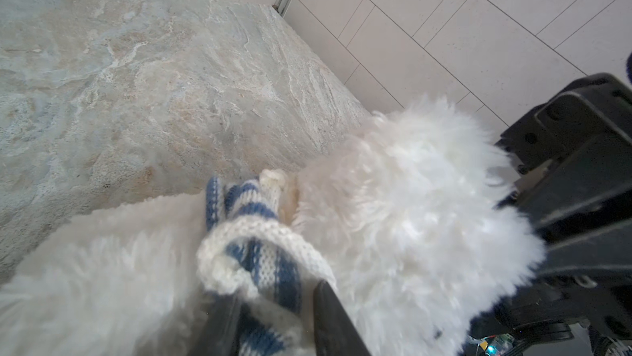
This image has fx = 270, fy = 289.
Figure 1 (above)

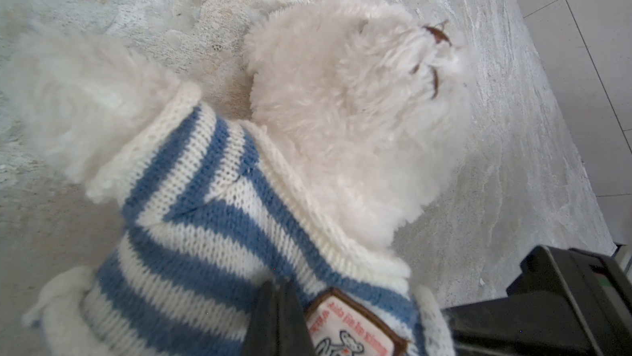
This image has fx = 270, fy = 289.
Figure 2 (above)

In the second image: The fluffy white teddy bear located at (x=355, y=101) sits 3 inches from the gripper's fingertips.
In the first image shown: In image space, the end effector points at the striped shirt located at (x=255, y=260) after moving up.
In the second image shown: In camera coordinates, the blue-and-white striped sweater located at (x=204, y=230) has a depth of 3 inches.
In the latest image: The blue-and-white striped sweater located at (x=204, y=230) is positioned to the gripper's left.
